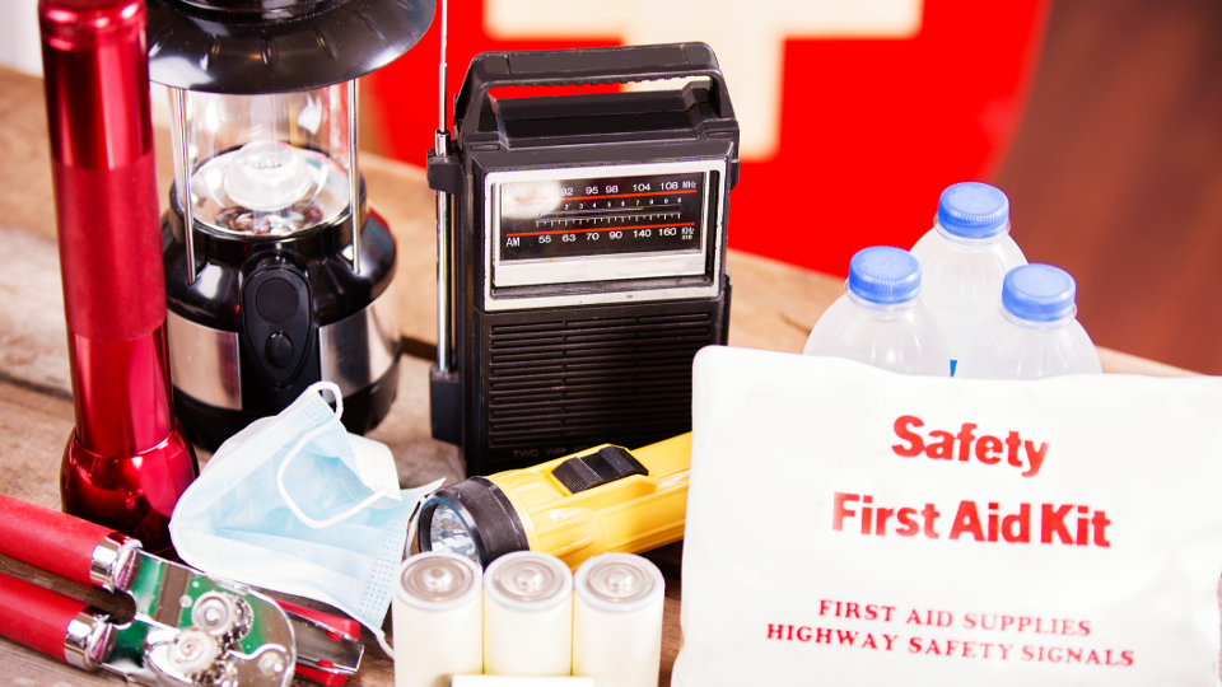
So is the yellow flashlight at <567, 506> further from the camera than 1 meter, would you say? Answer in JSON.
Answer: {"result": false}
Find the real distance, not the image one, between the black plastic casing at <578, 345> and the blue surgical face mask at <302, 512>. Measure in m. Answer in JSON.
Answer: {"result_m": 0.14}
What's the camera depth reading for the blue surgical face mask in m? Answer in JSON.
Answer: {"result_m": 0.80}
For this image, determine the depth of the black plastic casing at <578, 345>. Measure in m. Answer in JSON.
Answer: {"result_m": 0.83}
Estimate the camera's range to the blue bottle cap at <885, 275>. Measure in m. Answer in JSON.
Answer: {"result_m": 0.75}
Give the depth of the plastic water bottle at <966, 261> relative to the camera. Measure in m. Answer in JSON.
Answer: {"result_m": 0.81}
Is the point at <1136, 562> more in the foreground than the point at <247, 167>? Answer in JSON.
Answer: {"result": true}
